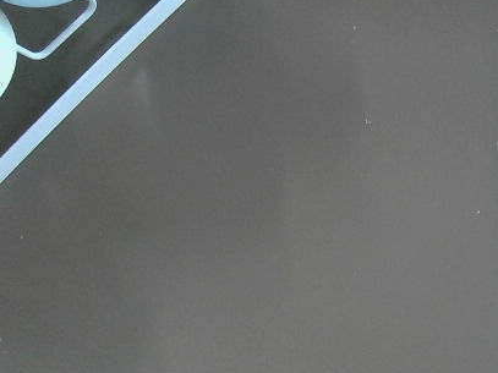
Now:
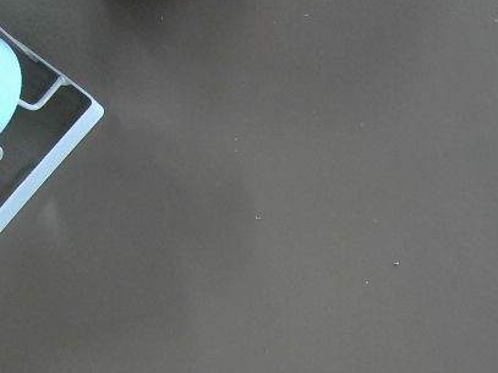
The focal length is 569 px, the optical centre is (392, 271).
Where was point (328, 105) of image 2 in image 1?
[462, 3]
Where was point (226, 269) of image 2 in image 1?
[327, 174]
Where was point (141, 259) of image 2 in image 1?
[236, 149]
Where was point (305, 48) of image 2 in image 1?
out of view
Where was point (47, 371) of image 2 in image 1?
[124, 256]
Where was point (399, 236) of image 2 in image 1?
out of view
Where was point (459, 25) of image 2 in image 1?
out of view
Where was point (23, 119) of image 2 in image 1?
out of view
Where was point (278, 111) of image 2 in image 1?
[405, 2]
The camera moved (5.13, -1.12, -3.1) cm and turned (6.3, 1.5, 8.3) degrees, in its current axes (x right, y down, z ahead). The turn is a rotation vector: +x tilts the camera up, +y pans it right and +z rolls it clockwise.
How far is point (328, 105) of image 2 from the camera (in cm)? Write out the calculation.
In image 1: (462, 3)
Lens distortion: small
Corrected for the turn = (462, 3) rotated by (-6.3, -1.5, -8.3) degrees = (411, 70)
Parallax in x = 411 - 328 = 83 px
Pixels from centre = 411 - 392 = 19 px
Depth = (focal length · move right - pixels from centre · move ahead) / parallax = (569 · 5.13 - 19 · (-3.1)) / 83 = (2918.97 - (-58.9)) / 83 = 2977.87 / 83 = 35.9 cm
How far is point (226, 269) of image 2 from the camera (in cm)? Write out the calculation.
In image 1: (327, 174)
Lens distortion: small
Corrected for the turn = (327, 174) rotated by (-6.3, -1.5, -8.3) degrees = (304, 248)
Parallax in x = 304 - 226 = 78 px
Pixels from centre = 304 - 392 = -88 px
Depth = (focal length · move right - pixels from centre · move ahead) / parallax = (569 · 5.13 - (-88) · (-3.1)) / 78 = (2918.97 - 272.8) / 78 = 2646.17 / 78 = 33.9 cm
